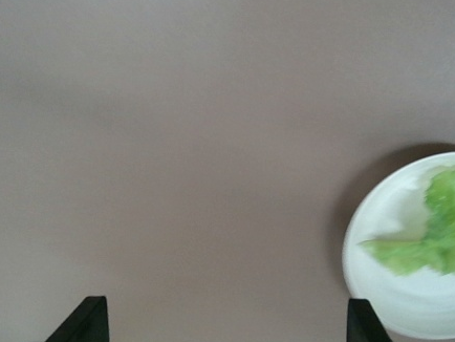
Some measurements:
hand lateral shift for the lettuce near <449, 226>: 22 centimeters right
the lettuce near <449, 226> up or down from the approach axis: down
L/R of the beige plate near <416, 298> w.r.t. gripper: right
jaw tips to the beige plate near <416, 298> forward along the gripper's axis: 31 centimeters
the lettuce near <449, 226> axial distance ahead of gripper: 28 centimeters
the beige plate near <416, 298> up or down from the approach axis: down
